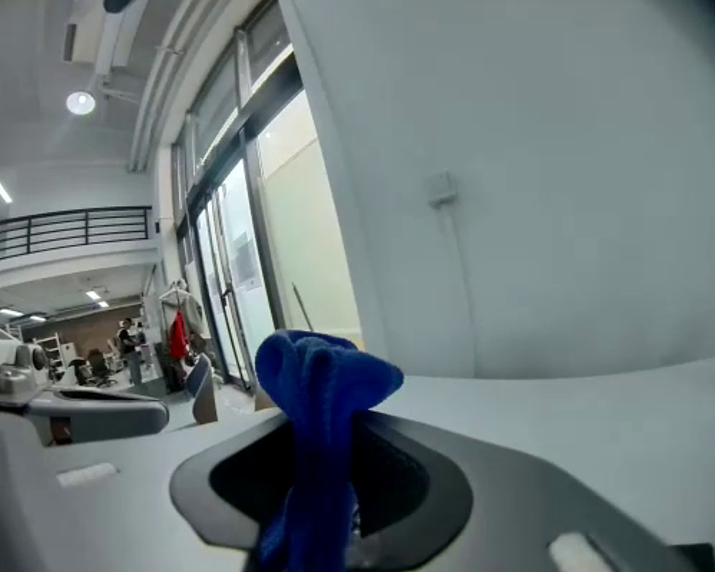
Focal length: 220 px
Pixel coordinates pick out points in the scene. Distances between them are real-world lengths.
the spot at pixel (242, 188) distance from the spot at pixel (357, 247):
1.64 metres
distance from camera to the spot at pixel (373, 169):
0.70 metres
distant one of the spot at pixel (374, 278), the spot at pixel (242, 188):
The spot at pixel (242, 188)
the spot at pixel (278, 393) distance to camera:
0.09 metres
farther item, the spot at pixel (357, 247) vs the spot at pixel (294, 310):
The spot at pixel (294, 310)
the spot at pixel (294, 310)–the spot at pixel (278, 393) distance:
1.53 metres
